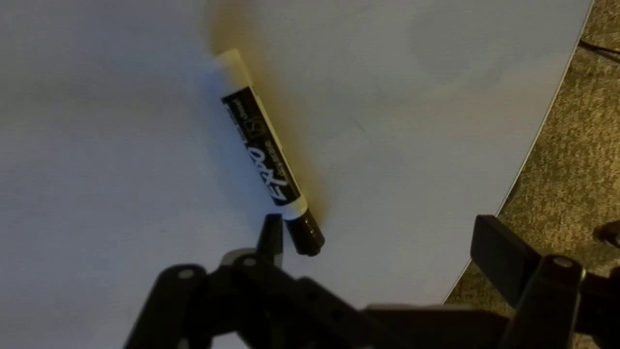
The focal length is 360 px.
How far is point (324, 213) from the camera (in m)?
0.215
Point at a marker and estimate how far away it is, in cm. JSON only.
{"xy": [240, 97], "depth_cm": 17.2}
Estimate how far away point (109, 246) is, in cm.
21.3
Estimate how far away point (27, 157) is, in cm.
19.2
